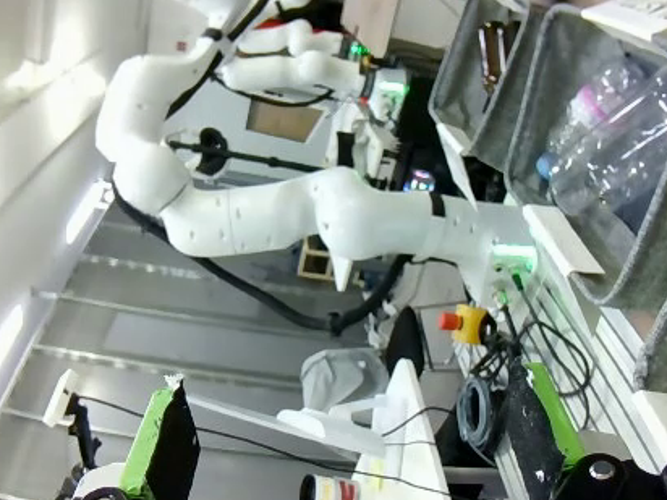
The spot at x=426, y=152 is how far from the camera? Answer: The camera is 2180 mm from the spot at x=426, y=152.
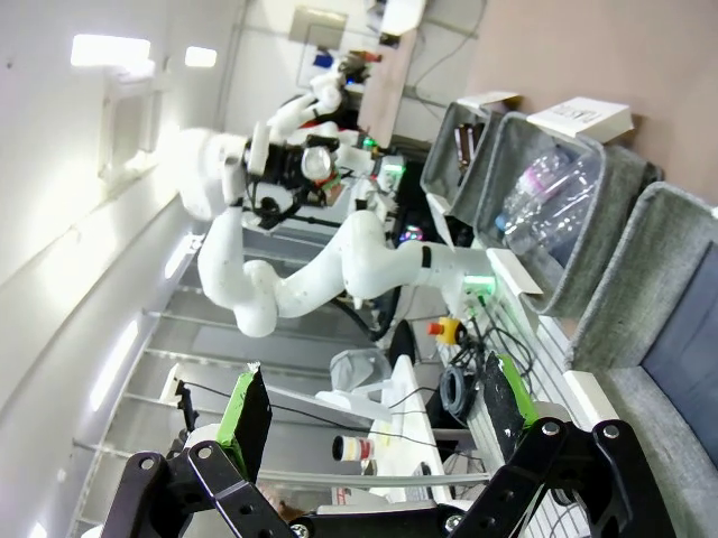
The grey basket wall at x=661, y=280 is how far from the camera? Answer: The camera is 347 mm from the grey basket wall at x=661, y=280.
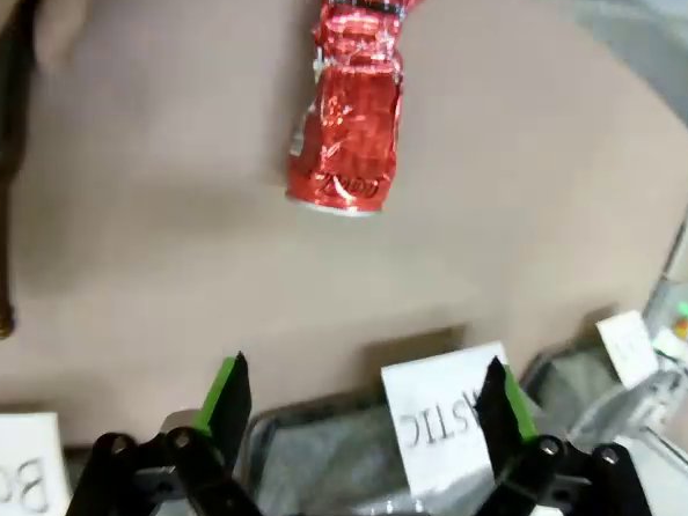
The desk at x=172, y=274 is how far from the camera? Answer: The camera is 223 mm from the desk at x=172, y=274.
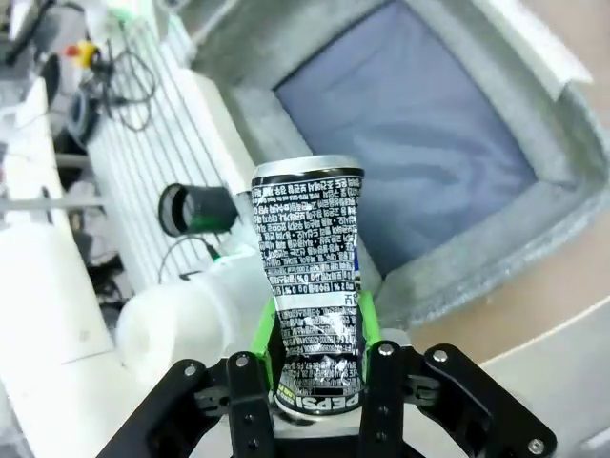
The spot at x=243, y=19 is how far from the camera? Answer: The camera is 265 mm from the spot at x=243, y=19.
